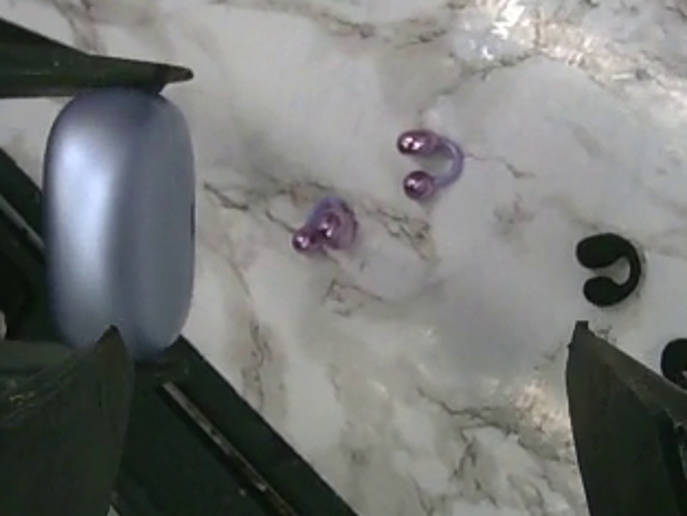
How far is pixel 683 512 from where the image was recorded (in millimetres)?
92

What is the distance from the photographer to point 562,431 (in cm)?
32.5

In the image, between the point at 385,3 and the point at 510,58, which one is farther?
the point at 385,3

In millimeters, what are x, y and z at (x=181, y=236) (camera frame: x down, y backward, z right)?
(-5, -195, -36)

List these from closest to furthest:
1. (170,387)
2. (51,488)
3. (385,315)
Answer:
(51,488) < (385,315) < (170,387)

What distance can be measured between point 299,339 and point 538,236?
120mm

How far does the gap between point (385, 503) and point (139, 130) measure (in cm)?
23.0

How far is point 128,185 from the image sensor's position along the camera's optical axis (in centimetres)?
18.1

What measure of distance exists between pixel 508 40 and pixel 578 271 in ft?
0.33

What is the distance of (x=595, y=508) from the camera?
0.13 metres

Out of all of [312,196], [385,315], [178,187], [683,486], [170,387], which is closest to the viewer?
[683,486]

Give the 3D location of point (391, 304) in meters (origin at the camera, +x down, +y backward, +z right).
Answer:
(0.019, -0.368, 0.021)

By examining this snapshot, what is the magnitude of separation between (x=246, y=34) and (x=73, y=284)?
26.3cm

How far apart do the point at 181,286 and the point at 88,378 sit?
2.71 inches

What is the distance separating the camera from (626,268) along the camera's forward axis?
315 mm

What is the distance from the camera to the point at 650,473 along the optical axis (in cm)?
10.3

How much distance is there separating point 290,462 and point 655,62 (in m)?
0.23

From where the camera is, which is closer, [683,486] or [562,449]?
[683,486]

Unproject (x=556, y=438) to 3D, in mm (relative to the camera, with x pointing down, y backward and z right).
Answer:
(68, -327, 81)

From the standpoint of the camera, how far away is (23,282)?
1.605 ft

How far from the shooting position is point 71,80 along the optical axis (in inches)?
7.57

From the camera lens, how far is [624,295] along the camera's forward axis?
1.022 feet

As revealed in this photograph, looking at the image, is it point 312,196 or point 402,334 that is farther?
point 312,196
